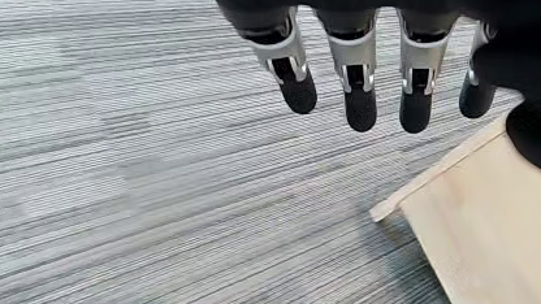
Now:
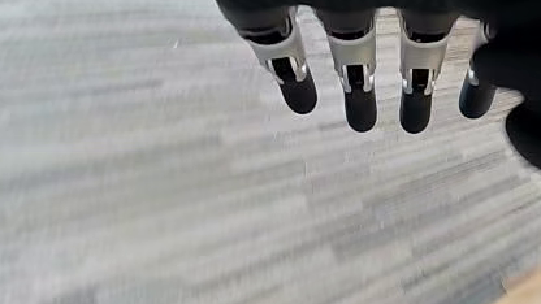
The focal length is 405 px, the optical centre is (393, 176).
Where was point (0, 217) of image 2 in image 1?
[58, 35]
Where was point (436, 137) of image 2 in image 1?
hidden
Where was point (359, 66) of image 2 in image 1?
on the gripper
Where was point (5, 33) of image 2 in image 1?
out of view
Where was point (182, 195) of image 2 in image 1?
[205, 40]
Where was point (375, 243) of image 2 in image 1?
hidden
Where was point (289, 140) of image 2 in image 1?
hidden
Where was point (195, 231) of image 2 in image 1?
[218, 70]
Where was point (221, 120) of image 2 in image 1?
out of view
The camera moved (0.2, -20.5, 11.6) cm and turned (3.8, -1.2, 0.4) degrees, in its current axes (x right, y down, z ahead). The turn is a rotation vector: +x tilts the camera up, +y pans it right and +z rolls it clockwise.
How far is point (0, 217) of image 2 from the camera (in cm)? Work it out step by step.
Same point in image 1: (58, 35)
Lens distortion: small
Corrected for the turn = (58, 35) rotated by (-3.8, 1.2, -0.4) degrees = (78, 69)
Parallax in y = 69 - 217 = -148 px
Pixels from centre = 69 - 176 = -107 px
Depth = (focal length * move down - pixels from centre * move ahead) / parallax = (405 * (-20.5) - (-107) * 11.6) / (-148) = (-8302.5 - (-1241.2)) / (-148) = -7061.3 / (-148) = 47.7 cm
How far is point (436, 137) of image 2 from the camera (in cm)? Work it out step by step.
Same point in image 1: hidden, so can't triangulate
Depth by eye ~ 83.6 cm
